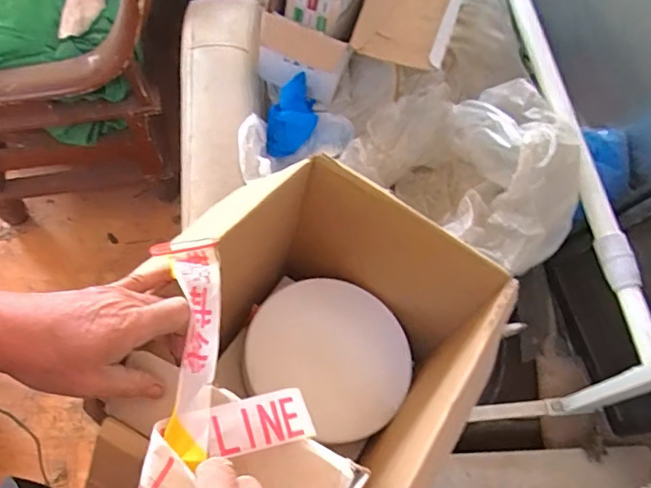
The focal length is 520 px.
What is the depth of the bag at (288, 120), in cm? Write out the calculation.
Edge pixels: (296, 74), (293, 154)
True span ≈ 14.5 cm
Apparent span = √((296 − 293)² + (154 − 74)²) = 80 px
Distance = focal length × true span ÷ apparent span = 520 × 14.5 ÷ 80 = 94.2 cm
